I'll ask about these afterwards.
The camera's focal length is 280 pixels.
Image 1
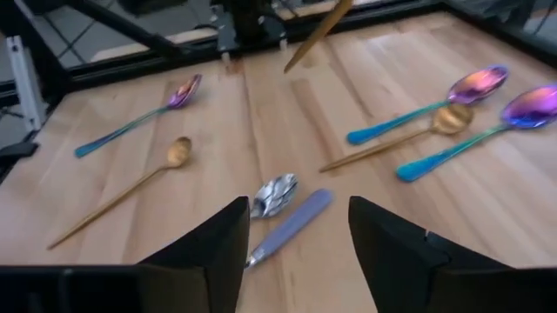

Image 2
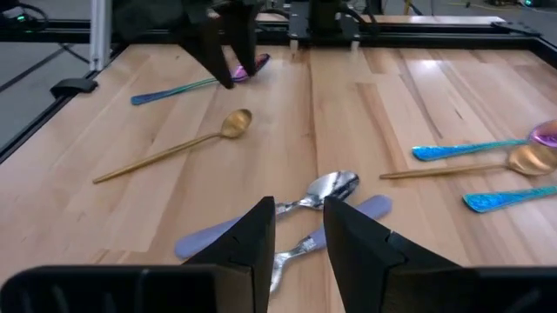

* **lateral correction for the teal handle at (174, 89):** left
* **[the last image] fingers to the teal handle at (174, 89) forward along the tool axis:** 12.5 in
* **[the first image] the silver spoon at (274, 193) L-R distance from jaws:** left by 0.5 in
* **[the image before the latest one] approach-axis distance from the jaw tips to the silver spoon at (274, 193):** 5.5 in
